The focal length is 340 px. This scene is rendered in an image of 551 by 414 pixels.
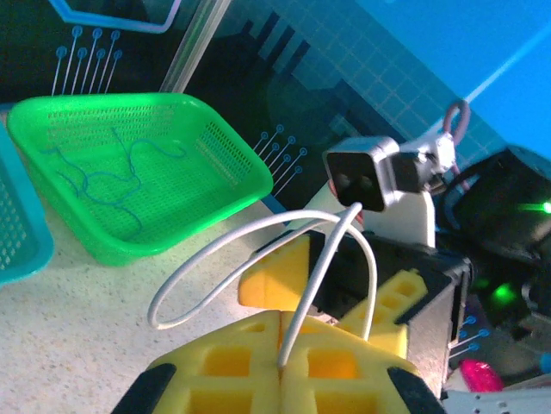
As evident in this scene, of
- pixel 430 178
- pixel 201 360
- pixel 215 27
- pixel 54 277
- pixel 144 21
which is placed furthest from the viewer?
pixel 215 27

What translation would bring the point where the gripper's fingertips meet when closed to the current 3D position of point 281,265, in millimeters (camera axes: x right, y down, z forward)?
(3, 4, 129)

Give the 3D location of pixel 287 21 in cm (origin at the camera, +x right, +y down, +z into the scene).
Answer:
(2.5, -36.3, 65.6)

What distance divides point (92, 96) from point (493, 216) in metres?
0.529

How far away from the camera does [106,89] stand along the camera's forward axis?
681 millimetres

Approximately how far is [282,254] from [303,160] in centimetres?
54.0

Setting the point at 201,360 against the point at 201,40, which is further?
the point at 201,40

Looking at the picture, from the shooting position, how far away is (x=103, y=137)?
0.553 m

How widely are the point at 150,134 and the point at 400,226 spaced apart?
1.818 feet

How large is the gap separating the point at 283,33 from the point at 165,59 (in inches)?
10.75

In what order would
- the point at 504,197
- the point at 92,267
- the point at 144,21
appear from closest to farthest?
the point at 504,197 → the point at 92,267 → the point at 144,21

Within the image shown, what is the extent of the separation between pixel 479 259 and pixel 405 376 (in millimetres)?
222

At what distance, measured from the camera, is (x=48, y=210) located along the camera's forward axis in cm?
44.9

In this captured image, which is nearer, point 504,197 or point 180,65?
point 504,197

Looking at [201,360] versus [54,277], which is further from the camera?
[54,277]

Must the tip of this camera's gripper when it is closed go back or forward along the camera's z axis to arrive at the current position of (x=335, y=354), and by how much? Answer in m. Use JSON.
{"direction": "back", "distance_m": 0.022}

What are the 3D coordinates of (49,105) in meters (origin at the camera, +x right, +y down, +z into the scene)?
(-0.301, -0.134, 0.442)

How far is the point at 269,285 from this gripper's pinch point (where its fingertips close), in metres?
0.127

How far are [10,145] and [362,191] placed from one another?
381 millimetres

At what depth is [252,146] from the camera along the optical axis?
0.790 m

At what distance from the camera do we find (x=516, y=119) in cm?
54.7

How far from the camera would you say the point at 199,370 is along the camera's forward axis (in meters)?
0.064

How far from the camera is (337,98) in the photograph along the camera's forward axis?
66.5cm

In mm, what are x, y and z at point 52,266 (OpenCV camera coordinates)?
(-274, 73, 409)

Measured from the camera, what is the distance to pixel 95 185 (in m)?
0.516

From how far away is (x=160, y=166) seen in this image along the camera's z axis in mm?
626

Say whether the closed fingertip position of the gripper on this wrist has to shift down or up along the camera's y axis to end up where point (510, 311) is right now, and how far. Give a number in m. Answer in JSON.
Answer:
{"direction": "down", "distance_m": 0.044}
